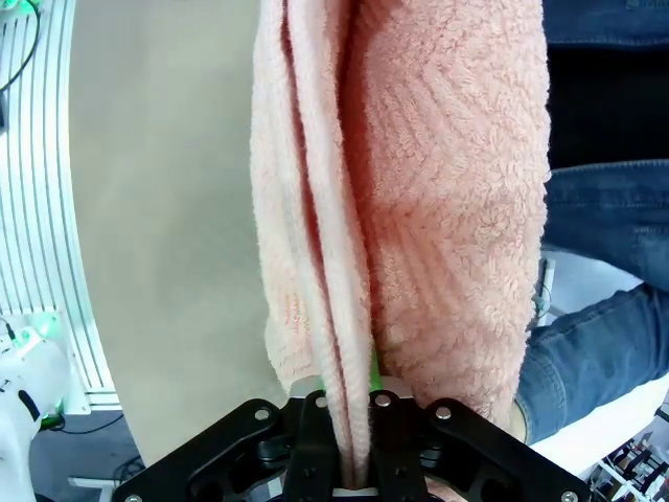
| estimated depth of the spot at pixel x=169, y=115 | 17.9 inches |
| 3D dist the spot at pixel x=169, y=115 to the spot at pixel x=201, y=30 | 5.1 inches |
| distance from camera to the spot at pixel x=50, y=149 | 20.7 inches |
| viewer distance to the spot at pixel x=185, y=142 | 18.5 inches |
